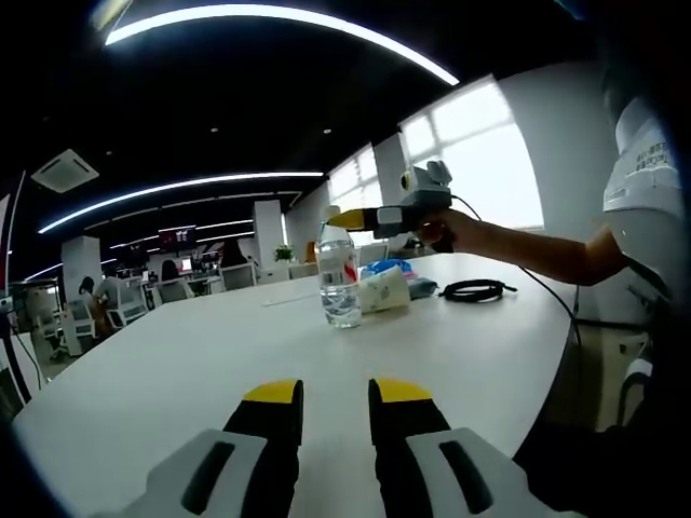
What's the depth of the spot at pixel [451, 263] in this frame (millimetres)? The spot at pixel [451, 263] sits about 930 mm away.
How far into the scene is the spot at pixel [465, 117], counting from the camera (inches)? It's 79.4 in away.
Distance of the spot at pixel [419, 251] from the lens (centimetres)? Looks like 272.4 cm.
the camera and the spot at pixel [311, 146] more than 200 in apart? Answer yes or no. No
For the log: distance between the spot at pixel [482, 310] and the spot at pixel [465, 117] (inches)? I'd say 113.0 in.
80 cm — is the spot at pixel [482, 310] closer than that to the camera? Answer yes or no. Yes
